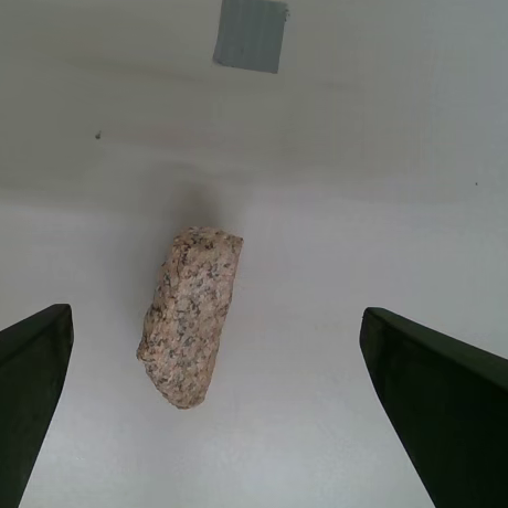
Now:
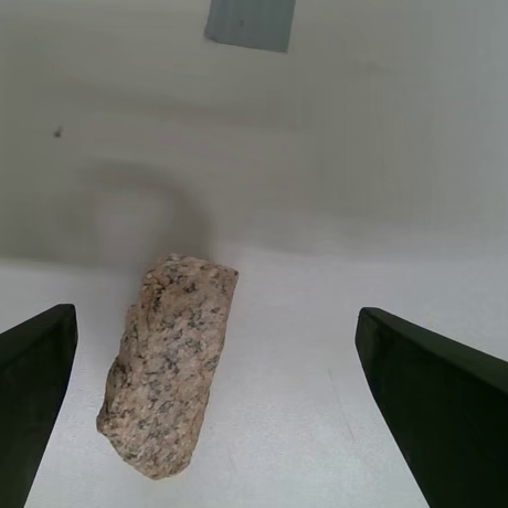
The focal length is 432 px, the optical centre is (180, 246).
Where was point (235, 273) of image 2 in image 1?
[241, 239]
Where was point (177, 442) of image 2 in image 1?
[196, 375]
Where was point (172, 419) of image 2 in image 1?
[194, 353]
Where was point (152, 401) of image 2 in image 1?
[180, 335]
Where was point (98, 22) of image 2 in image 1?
[131, 50]
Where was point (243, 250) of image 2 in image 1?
[244, 228]
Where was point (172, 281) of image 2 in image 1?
[195, 242]
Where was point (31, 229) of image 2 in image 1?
[76, 211]
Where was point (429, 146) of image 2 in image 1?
[388, 146]
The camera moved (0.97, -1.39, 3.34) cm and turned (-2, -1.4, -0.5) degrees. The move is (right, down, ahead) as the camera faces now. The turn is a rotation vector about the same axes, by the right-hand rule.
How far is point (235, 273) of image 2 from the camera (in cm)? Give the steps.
Same point in image 1: (241, 239)
Lens distortion: small
With the camera's turn undone = (241, 239) rotated by (2, 1.4, 0.5) degrees = (252, 224)
Disparity in y = 224 - 273 = -49 px
Pixels from centre = 224 - 246 = -22 px
Depth = (focal length * move down - pixels from centre * move ahead) / disparity = (432 * (-1.39) - (-22) * 3.34) / (-49) = (-600.48 - (-73.48)) / (-49) = -527 / (-49) = 10.8 cm
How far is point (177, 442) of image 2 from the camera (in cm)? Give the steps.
Same point in image 1: (196, 375)
Lens distortion: small
With the camera's turn undone = (196, 375) rotated by (2, 1.4, 0.5) degrees = (205, 359)
Disparity in y = 359 - 442 = -83 px
Pixels from centre = 359 - 246 = 113 px
Depth = (focal length * move down - pixels from centre * move ahead) / disparity = (432 * (-1.39) - 113 * 3.34) / (-83) = (-600.48 - 377.42) / (-83) = -977.9 / (-83) = 11.8 cm
